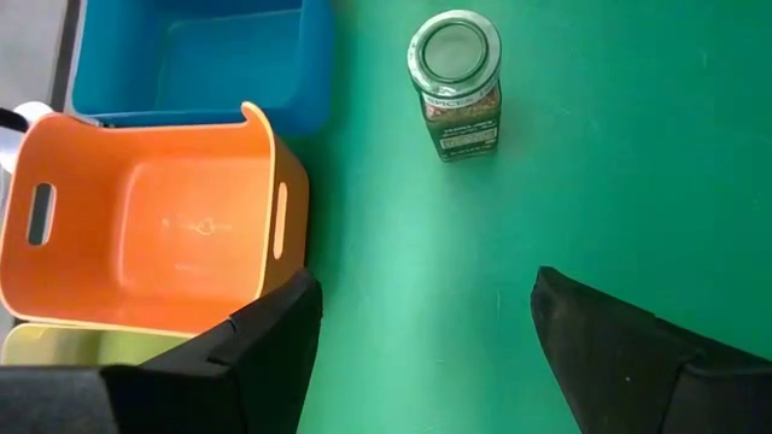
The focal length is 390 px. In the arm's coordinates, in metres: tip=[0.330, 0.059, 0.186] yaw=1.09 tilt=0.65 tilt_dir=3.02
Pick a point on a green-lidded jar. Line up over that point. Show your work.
Green-lidded jar: pixel (454, 52)
Spot straight below the gripper: (470, 309)
Offset right in the picture ~ 0.008 m (measured parallel to the ground, though from here the point appears left of the landing spot)
Offset up in the picture ~ 0.115 m
Picture right, in the arm's axes = (cos(yaw), sin(yaw)) = (cos(1.09), sin(1.09)) = (0.462, 0.887)
Picture up, in the arm's axes = (-sin(yaw), cos(yaw)) = (-0.887, 0.462)
Move = offset right * picture right + offset up * picture up = 0.008 * (0.462, 0.887) + 0.115 * (-0.887, 0.462) = (-0.098, 0.060) m
Goal = tip + move = (0.330, 0.059) + (-0.098, 0.060) = (0.232, 0.119) m
Length of the move = sqrt((-0.098)**2 + 0.060**2) = 0.115 m
Lined up before moving (within 0.02 m)? 0.115 >= 0.02, so no
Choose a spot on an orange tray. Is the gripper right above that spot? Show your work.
Orange tray: pixel (164, 239)
Spot straight below the gripper: (470, 309)
Offset right in the picture ~ -0.249 m
Offset up in the picture ~ 0.061 m
Picture right, in the arm's axes = (cos(yaw), sin(yaw)) = (cos(1.09), sin(1.09)) = (0.462, 0.887)
Picture up, in the arm's axes = (-sin(yaw), cos(yaw)) = (-0.887, 0.462)
Move = offset right * picture right + offset up * picture up = -0.249 * (0.462, 0.887) + 0.061 * (-0.887, 0.462) = (-0.169, -0.193) m
Goal = tip + move = (0.330, 0.059) + (-0.169, -0.193) = (0.161, -0.134) m
Length of the move = sqrt((-0.169)**2 + (-0.193)**2) = 0.257 m
Lined up (within 0.02 m)? 0.257 >= 0.02, so no
